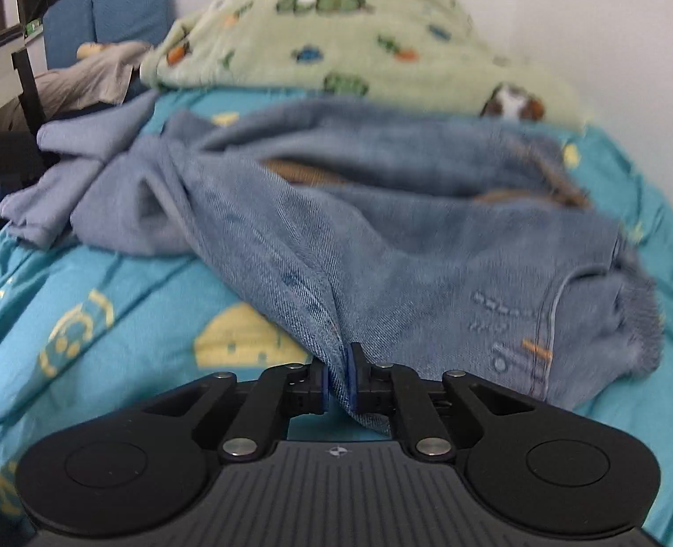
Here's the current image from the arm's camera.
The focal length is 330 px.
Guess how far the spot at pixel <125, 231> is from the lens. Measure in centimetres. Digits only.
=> 22.6
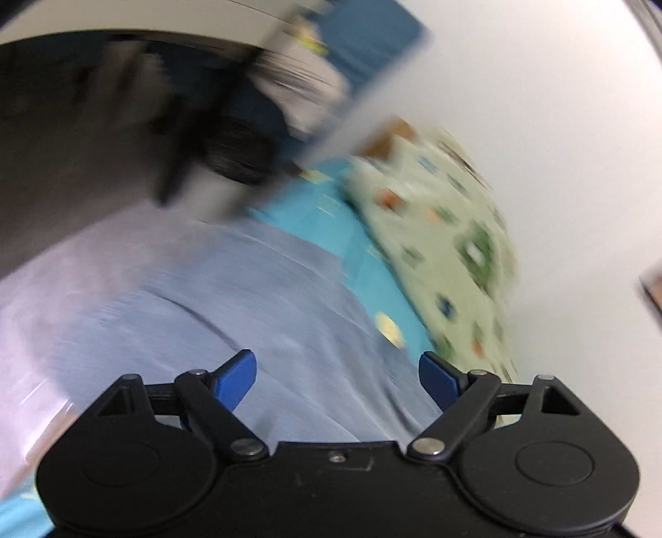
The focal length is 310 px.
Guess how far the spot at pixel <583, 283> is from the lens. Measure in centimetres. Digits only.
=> 110.0
